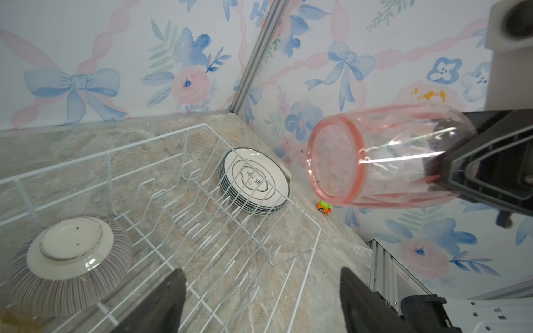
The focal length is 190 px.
**Question:** Which direction, right or left, would you tug the pink tumbler to get it farther from the middle of the image?
**Answer:** right

**Question:** If the right half of the photo were blacked out, could you still see the pink tumbler?
**Answer:** no

